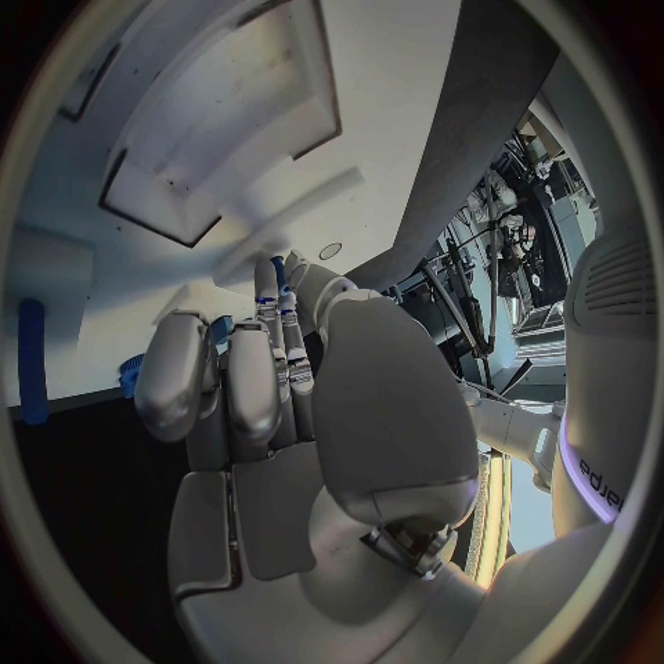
- How far does the camera sit from the spot at pixel (458, 181)?
- Approx. 15.4cm
- If I drew a straight line from the spot at pixel (458, 181) to the spot at pixel (262, 215), how long would it be?
- Approx. 21.2cm
- Which of the spot at pixel (386, 226) and the spot at pixel (197, 259) is at the greater distance from the camera?
- The spot at pixel (386, 226)
- Could you figure out which of the spot at pixel (262, 215) and the spot at pixel (361, 216) is farther away?
- The spot at pixel (361, 216)
- The spot at pixel (345, 179) — depth?
- Approx. 10.0cm
- I'd like to know the distance between the spot at pixel (336, 152) and the spot at pixel (345, 179).
- Approx. 2.0cm
